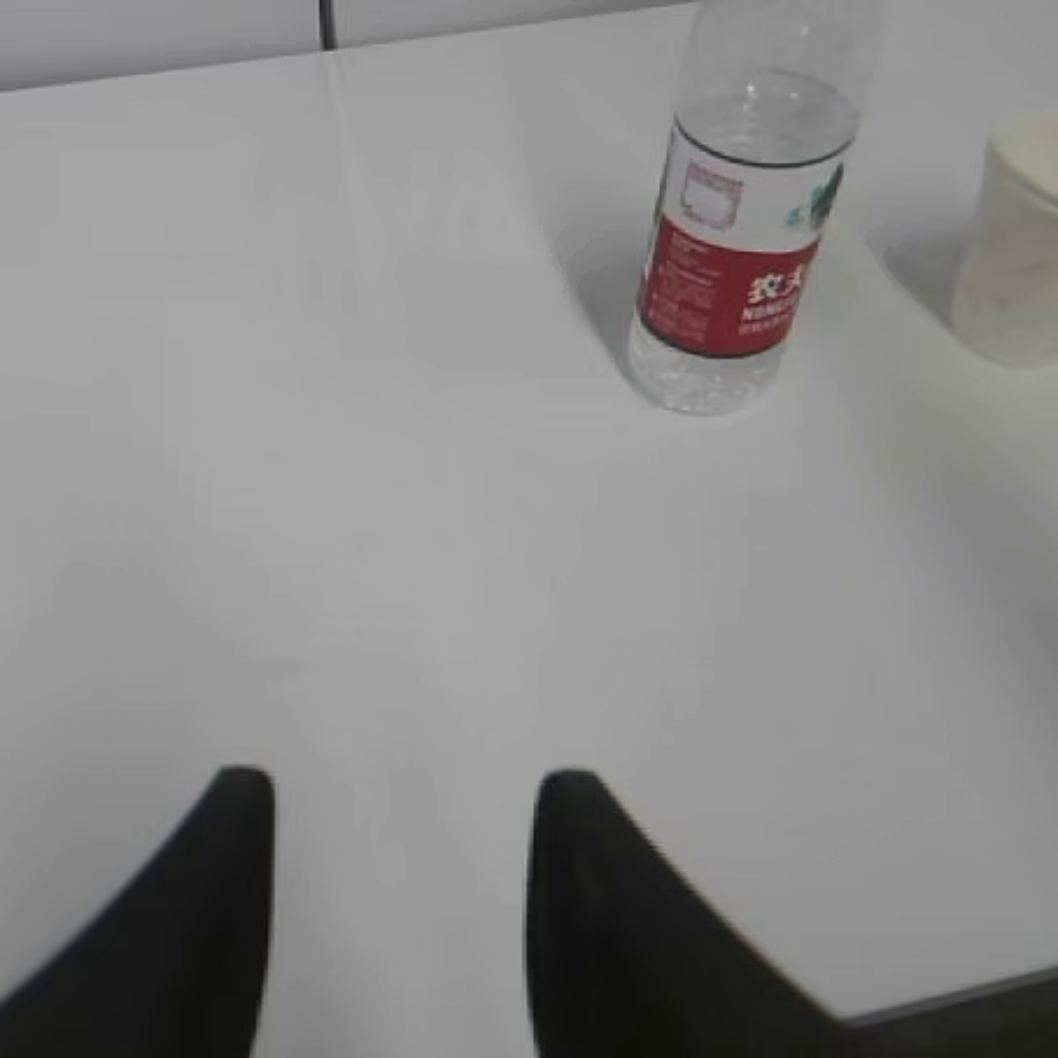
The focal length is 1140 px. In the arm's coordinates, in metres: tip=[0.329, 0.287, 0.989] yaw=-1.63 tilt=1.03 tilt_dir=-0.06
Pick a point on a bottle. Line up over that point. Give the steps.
Bottle: pixel (774, 82)
Going straight down, the gripper lands: below the picture
Error right in the picture ≈ 0.118 m
Error up in the picture ≈ 0.298 m
Picture right, in the arm's axes = (cos(yaw), sin(yaw)) = (cos(-1.63), sin(-1.63)) = (-0.059, -0.998)
Picture up, in the arm's axes = (-sin(yaw), cos(yaw)) = (0.998, -0.059)
Move = error right × picture right + error up × picture up = 0.118 × (-0.059, -0.998) + 0.298 × (0.998, -0.059) = (0.290, -0.135) m
Target = tip + move = (0.329, 0.287) + (0.290, -0.135) = (0.619, 0.152) m
Distance to move = √(0.290² + (-0.135)²) = 0.320 m
Lined up before moving (within 0.02 m)? 0.320 ≥ 0.02, so no
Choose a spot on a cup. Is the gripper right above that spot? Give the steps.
Cup: pixel (1049, 257)
Going straight down, the gripper lands: below the picture
Error right in the picture ≈ 0.249 m
Error up in the picture ≈ 0.314 m
Picture right, in the arm's axes = (cos(yaw), sin(yaw)) = (cos(-1.63), sin(-1.63)) = (-0.059, -0.998)
Picture up, in the arm's axes = (-sin(yaw), cos(yaw)) = (0.998, -0.059)
Move = error right × picture right + error up × picture up = 0.249 × (-0.059, -0.998) + 0.314 × (0.998, -0.059) = (0.299, -0.267) m
Target = tip + move = (0.329, 0.287) + (0.299, -0.267) = (0.628, 0.020) m
Distance to move = √(0.299² + (-0.267)²) = 0.401 m
Lined up (within 0.02 m)? 0.401 ≥ 0.02, so no
